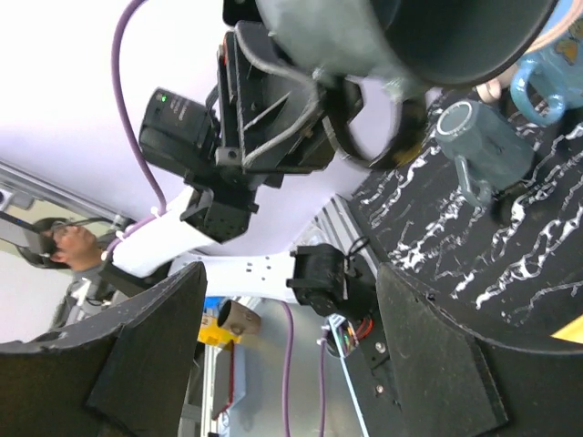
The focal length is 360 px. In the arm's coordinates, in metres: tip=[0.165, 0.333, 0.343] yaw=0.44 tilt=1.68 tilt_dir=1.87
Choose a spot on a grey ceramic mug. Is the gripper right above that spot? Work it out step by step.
Grey ceramic mug: pixel (493, 158)
Spot straight below the gripper: right of the picture
Gap right in the picture ≈ 0.068 m (measured parallel to the ground, though from here the point appears left of the landing spot)
Gap up in the picture ≈ 0.278 m
Picture right, in the arm's axes = (cos(yaw), sin(yaw)) = (cos(0.44), sin(0.44)) = (0.905, 0.426)
Picture up, in the arm's axes = (-sin(yaw), cos(yaw)) = (-0.426, 0.905)
Move = gap right × picture right + gap up × picture up = 0.068 × (0.905, 0.426) + 0.278 × (-0.426, 0.905) = (-0.057, 0.281) m
New position = tip + move = (0.165, 0.333) + (-0.057, 0.281) = (0.108, 0.614) m
Distance to move = √((-0.057)² + 0.281²) = 0.287 m
Lined up (within 0.02 m)? 0.287 ≥ 0.02, so no
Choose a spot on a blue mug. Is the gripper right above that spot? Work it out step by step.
Blue mug: pixel (551, 68)
Spot straight below the gripper: right of the picture
Gap right in the picture ≈ 0.171 m (measured parallel to the ground, though from here the point appears left of the landing spot)
Gap up in the picture ≈ 0.310 m
Picture right, in the arm's axes = (cos(yaw), sin(yaw)) = (cos(0.44), sin(0.44)) = (0.905, 0.426)
Picture up, in the arm's axes = (-sin(yaw), cos(yaw)) = (-0.426, 0.905)
Move = gap right × picture right + gap up × picture up = 0.171 × (0.905, 0.426) + 0.310 × (-0.426, 0.905) = (0.023, 0.353) m
New position = tip + move = (0.165, 0.333) + (0.023, 0.353) = (0.188, 0.686) m
Distance to move = √(0.023² + 0.353²) = 0.354 m
Lined up (within 0.02 m)? 0.354 ≥ 0.02, so no
